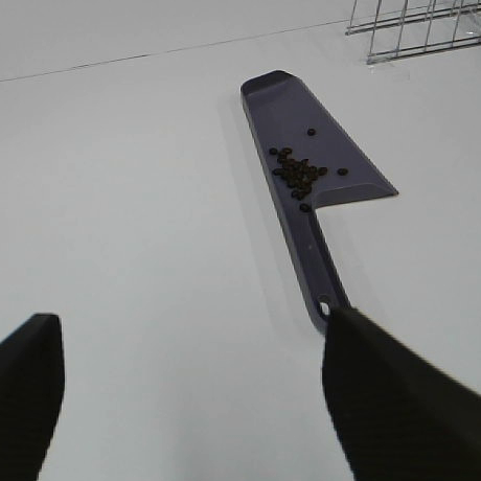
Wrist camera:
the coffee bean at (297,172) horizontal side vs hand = right
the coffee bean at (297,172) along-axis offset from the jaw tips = 38.3 centimeters
